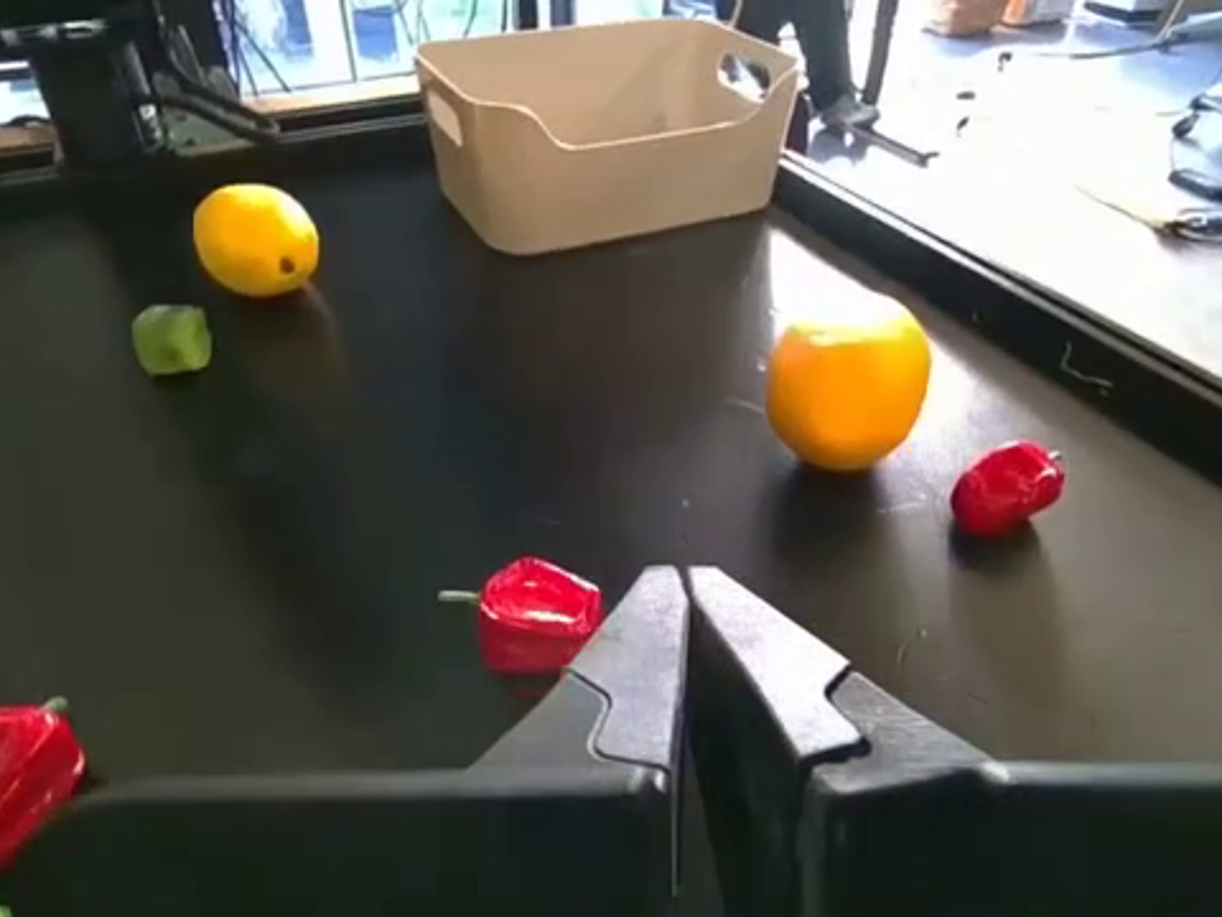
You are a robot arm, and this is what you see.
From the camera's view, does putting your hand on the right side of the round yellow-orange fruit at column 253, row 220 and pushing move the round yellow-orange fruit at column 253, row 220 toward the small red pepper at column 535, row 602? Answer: No
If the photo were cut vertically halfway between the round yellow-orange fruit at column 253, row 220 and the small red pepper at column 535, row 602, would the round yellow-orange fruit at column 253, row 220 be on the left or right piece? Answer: Left
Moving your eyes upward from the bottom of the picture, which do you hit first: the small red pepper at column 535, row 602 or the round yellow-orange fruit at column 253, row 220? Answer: The small red pepper
